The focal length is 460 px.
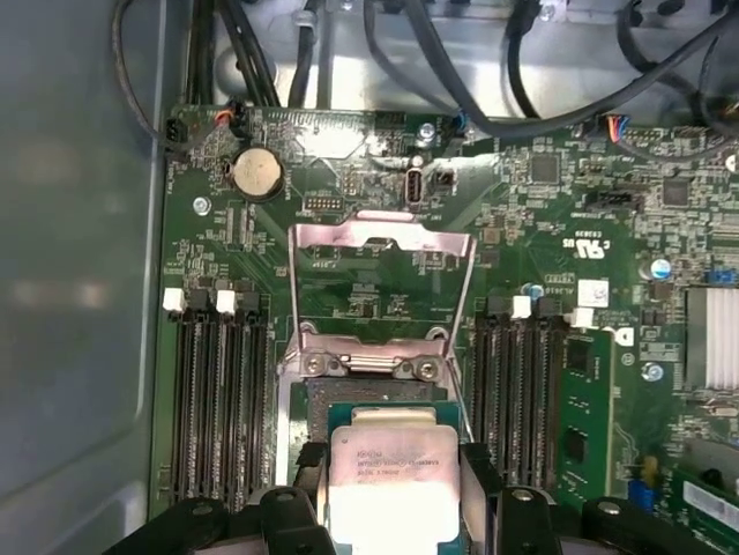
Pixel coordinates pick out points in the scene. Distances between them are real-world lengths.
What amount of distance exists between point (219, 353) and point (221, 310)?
0.079 ft

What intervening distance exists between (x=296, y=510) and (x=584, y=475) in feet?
0.394

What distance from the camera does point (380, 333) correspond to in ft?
0.637

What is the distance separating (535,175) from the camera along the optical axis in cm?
19.8

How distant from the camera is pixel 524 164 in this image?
0.650 feet

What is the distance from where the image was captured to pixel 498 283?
0.196 metres

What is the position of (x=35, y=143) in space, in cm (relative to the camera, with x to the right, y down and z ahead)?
(-8.9, -3.7, 12.1)

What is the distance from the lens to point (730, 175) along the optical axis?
199mm

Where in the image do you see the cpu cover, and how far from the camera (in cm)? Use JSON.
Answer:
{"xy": [381, 229], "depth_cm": 14.7}

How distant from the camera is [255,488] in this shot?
7.45 inches

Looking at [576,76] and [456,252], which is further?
[576,76]

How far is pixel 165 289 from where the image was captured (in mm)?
177

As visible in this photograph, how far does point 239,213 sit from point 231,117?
0.127 feet

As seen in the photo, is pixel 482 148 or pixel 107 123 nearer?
pixel 107 123

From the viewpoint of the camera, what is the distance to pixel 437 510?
0.500 ft

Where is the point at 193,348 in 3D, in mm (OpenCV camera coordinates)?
(-72, 27, 191)

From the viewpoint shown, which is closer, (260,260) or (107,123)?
(107,123)

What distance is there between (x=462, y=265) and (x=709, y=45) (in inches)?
5.68
